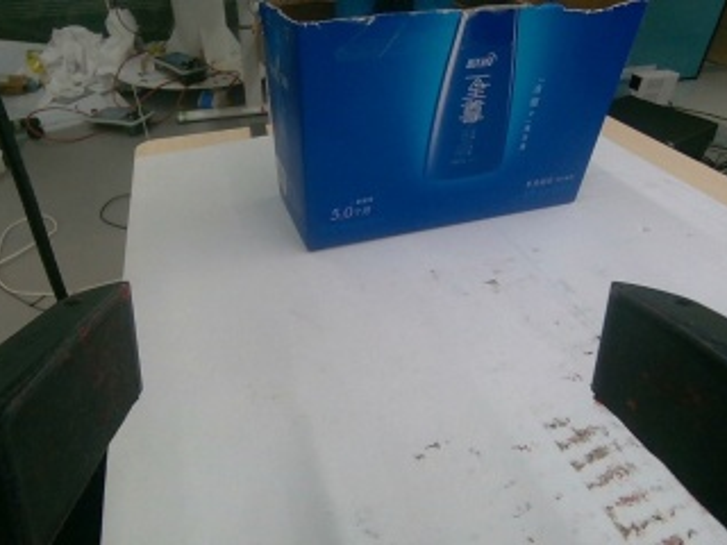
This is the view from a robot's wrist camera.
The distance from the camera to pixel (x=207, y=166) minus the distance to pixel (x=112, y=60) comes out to -2159 mm.
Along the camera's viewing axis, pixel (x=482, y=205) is 427 mm out.
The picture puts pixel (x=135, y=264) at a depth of 389 mm.
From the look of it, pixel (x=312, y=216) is 382 mm from the camera.
